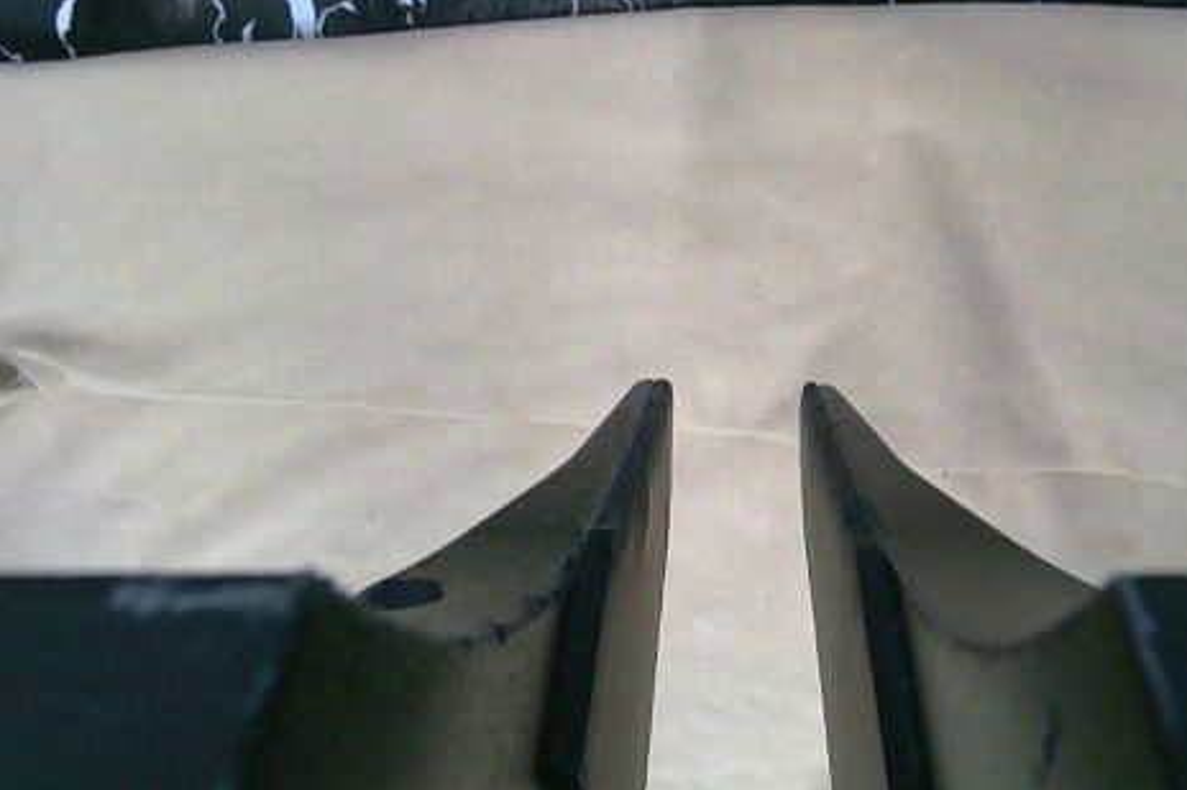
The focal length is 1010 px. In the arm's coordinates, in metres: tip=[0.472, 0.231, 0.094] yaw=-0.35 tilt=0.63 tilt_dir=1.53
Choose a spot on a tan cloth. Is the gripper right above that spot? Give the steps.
Tan cloth: at (1185, 287)
Where the gripper would land: (815, 265)
Error right in the image ≈ 0.078 m
Error up in the image ≈ -0.001 m
Image right, in the arm's axes = (cos(yaw), sin(yaw)) = (cos(-0.35), sin(-0.35)) = (0.939, -0.343)
Image up, in the arm's axes = (-sin(yaw), cos(yaw)) = (0.343, 0.939)
Move = error right × image right + error up × image up = 0.078 × (0.939, -0.343) + (-0.001) × (0.343, 0.939) = (0.073, -0.028) m
Target = tip + move = (0.472, 0.231) + (0.073, -0.028) = (0.545, 0.203) m
Length of the move = √(0.073² + (-0.028)²) = 0.078 m
Lined up (within 0.02 m)? 0.078 ≥ 0.02, so no
